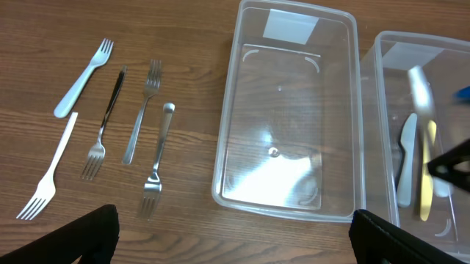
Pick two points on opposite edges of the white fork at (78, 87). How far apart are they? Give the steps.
Physical size ≈ 16.2 cm
Edge pixels: (58, 117), (111, 41)
Apparent size = √((111 - 58)² + (117 - 41)²) = 93 px
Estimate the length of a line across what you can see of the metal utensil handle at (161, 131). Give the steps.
Physical size ≈ 10.7 cm
Edge pixels: (153, 164), (170, 102)
Apparent size = √((170 - 153)² + (164 - 102)²) = 64 px
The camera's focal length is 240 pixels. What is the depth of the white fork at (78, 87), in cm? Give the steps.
Distance = focal length × physical size / apparent size = 240 × 16.2 / 93 = 41.8 cm
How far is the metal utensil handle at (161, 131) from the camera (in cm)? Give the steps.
Distance = focal length × physical size / apparent size = 240 × 10.7 / 64 = 40.1 cm
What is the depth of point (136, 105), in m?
0.400
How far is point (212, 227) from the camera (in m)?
0.350
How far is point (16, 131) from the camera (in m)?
0.370
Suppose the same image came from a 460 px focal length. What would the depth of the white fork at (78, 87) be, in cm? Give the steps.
Distance = focal length × physical size / apparent size = 460 × 16.2 / 93 = 80.1 cm
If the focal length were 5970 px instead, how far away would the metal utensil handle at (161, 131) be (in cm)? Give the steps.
Distance = focal length × physical size / apparent size = 5970 × 10.7 / 64 = 998.1 cm
